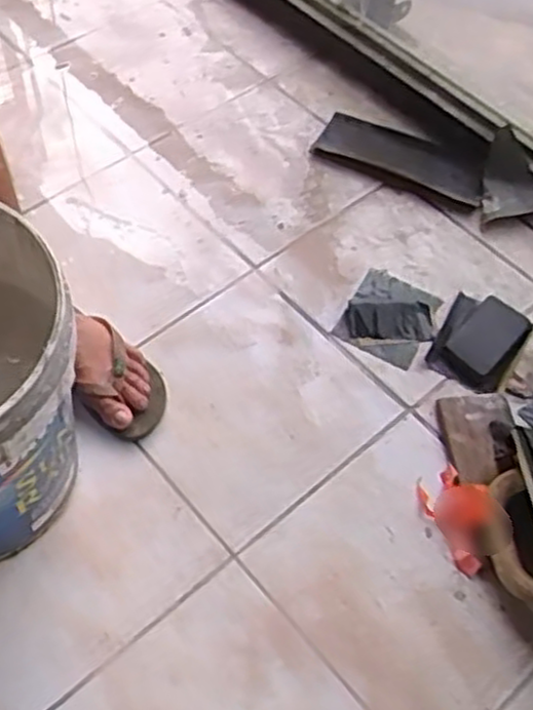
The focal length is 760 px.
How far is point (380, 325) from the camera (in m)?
1.081
